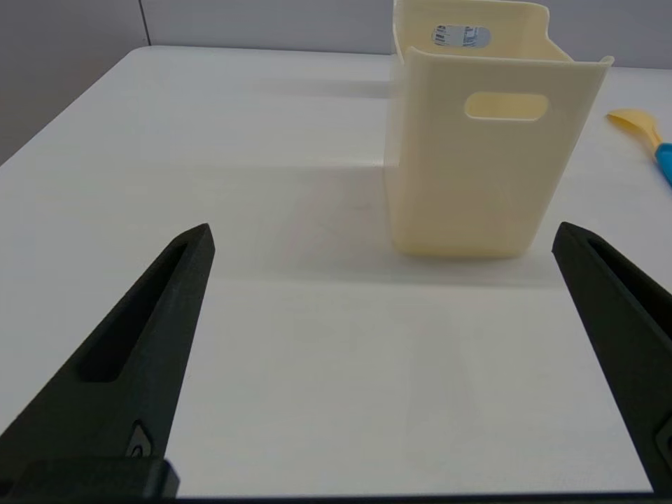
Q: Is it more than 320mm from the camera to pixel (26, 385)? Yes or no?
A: No.
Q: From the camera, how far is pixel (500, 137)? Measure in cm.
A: 22.8cm.
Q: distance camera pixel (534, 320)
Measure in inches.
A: 9.6in.
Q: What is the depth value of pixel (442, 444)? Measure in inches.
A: 7.5in.
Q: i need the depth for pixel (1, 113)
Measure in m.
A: 0.634m.
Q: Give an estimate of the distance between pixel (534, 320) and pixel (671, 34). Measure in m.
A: 0.539m.
